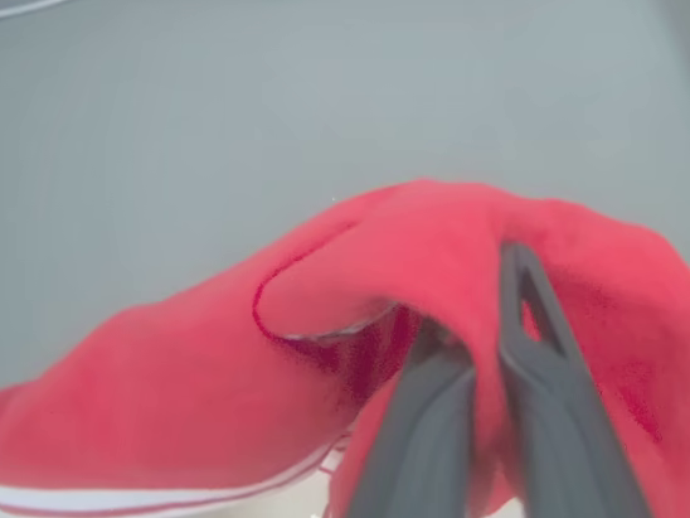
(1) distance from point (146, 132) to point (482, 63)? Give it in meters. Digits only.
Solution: 0.275
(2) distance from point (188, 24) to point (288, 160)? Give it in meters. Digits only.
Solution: 0.168
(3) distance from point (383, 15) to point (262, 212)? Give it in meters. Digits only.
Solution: 0.215
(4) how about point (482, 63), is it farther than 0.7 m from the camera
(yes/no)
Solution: no
